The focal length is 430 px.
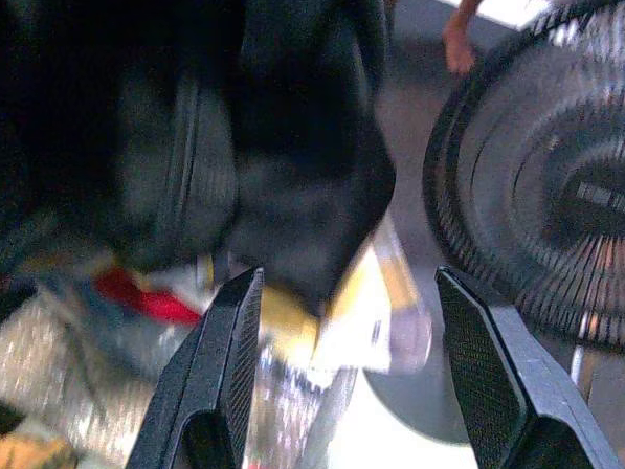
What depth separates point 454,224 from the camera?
16.87 inches

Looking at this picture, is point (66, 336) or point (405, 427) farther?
point (405, 427)

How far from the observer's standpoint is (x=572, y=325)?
0.411 meters

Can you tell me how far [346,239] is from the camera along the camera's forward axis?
20.2 cm

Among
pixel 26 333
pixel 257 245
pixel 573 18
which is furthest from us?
pixel 26 333

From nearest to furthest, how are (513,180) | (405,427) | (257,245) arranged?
(257,245) → (513,180) → (405,427)

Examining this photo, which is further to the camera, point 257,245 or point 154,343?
point 154,343

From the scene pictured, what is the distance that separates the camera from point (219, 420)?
0.233ft

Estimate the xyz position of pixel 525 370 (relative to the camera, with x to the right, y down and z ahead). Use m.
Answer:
(0.037, 0.023, 0.073)

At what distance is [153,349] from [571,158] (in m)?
0.413

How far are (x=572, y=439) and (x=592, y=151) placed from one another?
354 millimetres

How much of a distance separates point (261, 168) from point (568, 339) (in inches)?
15.12

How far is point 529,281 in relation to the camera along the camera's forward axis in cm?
42.1

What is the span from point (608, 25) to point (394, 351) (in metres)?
0.305

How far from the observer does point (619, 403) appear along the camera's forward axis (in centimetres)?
58.6

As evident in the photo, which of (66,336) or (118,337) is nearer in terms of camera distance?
(118,337)

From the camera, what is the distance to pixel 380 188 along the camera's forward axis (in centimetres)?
23.3

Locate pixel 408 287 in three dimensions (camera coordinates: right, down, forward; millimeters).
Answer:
(55, 30, 241)

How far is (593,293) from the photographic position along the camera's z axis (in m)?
0.393

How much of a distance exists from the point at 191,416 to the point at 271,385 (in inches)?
16.12

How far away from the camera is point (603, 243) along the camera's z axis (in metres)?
0.368

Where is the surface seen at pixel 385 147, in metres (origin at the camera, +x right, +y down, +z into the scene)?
(0.044, -0.053, 0.252)
